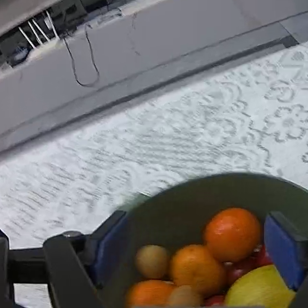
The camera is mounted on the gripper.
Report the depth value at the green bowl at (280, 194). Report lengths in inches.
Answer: 9.6 inches from the camera.
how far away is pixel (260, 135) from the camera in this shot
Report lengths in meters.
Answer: About 0.411 meters.
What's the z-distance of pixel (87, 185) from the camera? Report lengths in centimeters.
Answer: It's roughly 49.0 centimeters from the lens.
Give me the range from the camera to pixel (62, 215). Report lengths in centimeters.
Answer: 46.4 centimeters or so.
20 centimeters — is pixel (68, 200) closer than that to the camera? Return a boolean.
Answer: false
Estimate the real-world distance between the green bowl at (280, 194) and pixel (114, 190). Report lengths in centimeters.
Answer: Roughly 25.5 centimeters in a straight line.
